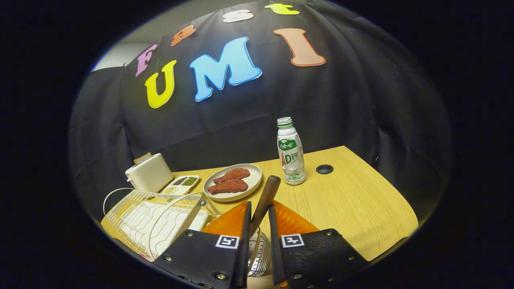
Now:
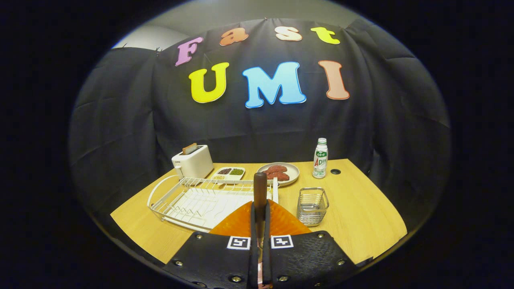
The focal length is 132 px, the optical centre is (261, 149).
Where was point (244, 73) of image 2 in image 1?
[191, 65]
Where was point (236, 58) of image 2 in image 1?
[184, 53]
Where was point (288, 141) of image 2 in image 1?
[252, 133]
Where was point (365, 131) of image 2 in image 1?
[361, 104]
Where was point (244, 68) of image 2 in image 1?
[191, 60]
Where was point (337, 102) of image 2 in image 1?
[309, 70]
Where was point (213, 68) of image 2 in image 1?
[162, 69]
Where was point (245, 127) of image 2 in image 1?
[198, 124]
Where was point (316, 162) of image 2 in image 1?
[283, 160]
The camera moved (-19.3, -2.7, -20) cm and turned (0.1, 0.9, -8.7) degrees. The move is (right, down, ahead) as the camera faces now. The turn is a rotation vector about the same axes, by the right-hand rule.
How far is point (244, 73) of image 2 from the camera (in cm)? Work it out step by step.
Same point in image 1: (191, 65)
Lens distortion: too large to triangulate
Estimated depth ≈ 66.3 cm
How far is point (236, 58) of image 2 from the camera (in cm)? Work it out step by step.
Same point in image 1: (184, 53)
Lens distortion: too large to triangulate
Estimated depth ≈ 63.2 cm
